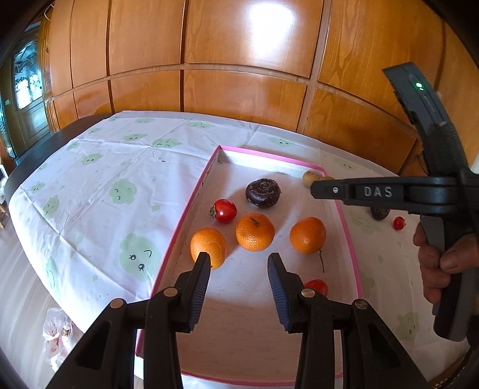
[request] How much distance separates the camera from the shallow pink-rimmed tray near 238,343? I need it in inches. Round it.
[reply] 5 in
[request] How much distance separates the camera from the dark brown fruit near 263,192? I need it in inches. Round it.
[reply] 9 in
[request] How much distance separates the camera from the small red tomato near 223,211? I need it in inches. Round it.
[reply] 8 in
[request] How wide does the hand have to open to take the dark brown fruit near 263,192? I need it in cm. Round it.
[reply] 4 cm
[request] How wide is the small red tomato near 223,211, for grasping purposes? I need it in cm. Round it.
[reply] 3 cm
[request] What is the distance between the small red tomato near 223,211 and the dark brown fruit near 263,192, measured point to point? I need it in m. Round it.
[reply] 0.06 m
